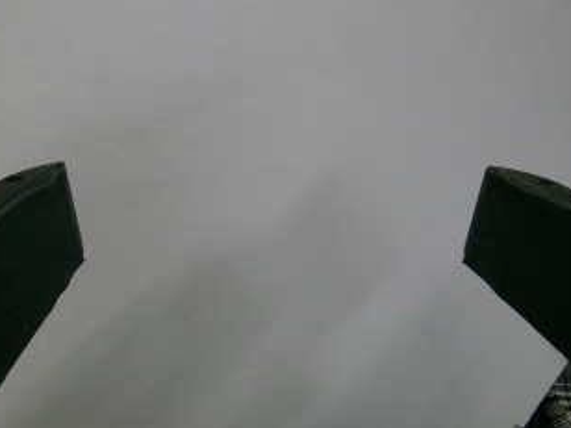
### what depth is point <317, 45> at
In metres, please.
0.193 metres

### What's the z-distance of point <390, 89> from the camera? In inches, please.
7.4 inches

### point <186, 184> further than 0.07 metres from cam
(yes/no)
yes

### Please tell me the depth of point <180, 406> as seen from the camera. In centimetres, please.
12.0 centimetres

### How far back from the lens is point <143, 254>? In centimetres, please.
13.7 centimetres

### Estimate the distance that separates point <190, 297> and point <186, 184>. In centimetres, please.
4.4 centimetres

